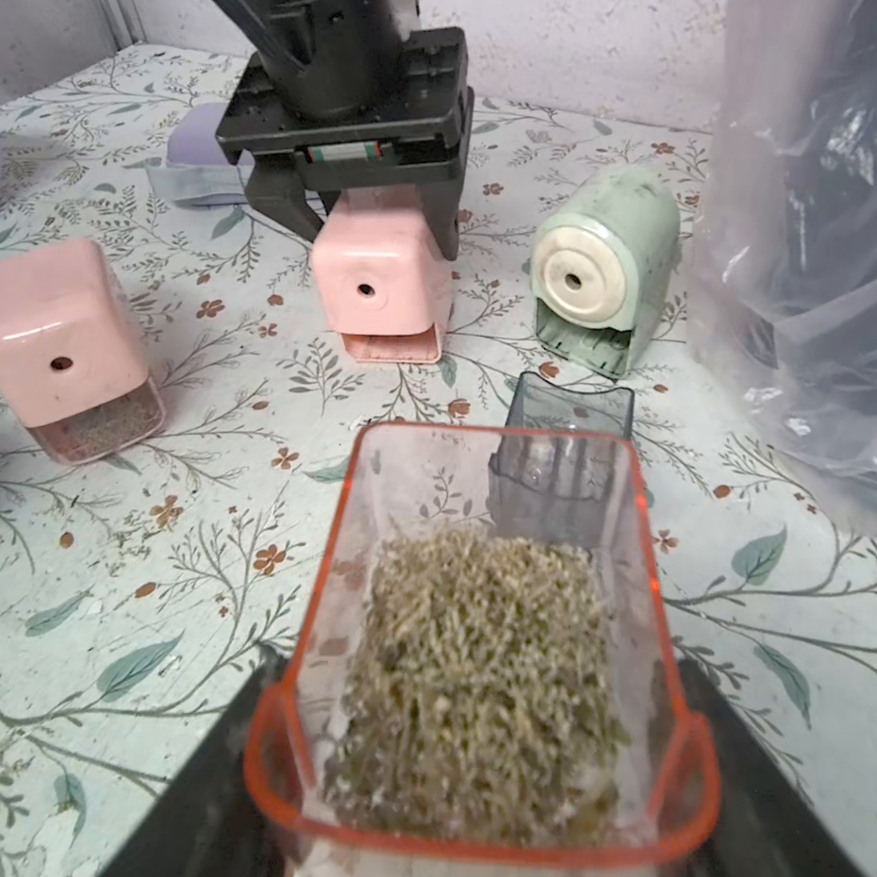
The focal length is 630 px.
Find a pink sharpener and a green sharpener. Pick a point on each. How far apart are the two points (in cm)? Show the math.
Pink sharpener: at (56, 340), depth ≈ 26.6 cm
Green sharpener: at (609, 242), depth ≈ 27.7 cm
Offset across the image ≈ 23.8 cm
Depth offset = 27.7 - 26.6 = 1.1 cm
Straight-line distance = √(offset across the image² + depth offset²) = √(23.8² + 1.1²) = 23.8 cm
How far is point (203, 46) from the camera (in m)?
0.75
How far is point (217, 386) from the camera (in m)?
0.34
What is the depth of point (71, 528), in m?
0.28
